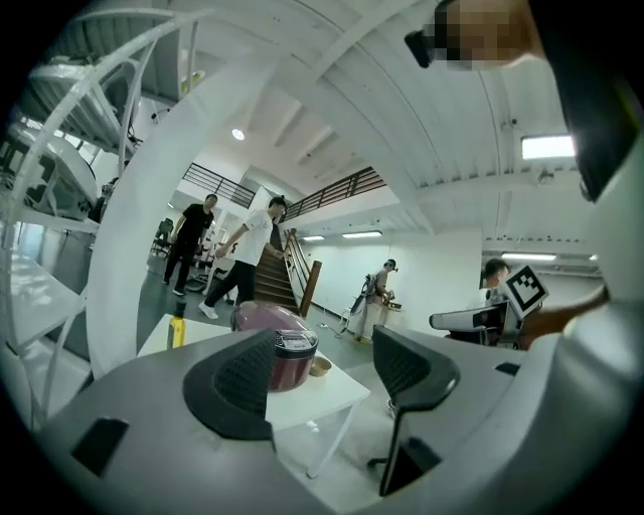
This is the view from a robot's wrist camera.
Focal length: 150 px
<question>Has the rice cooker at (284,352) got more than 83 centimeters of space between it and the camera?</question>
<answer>No</answer>
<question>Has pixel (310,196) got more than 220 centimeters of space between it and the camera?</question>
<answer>Yes</answer>
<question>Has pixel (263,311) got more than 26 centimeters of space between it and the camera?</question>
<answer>Yes</answer>
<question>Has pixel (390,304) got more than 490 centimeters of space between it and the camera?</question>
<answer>No</answer>
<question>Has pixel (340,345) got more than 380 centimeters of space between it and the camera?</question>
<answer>No</answer>
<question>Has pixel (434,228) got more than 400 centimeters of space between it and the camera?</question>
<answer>No</answer>
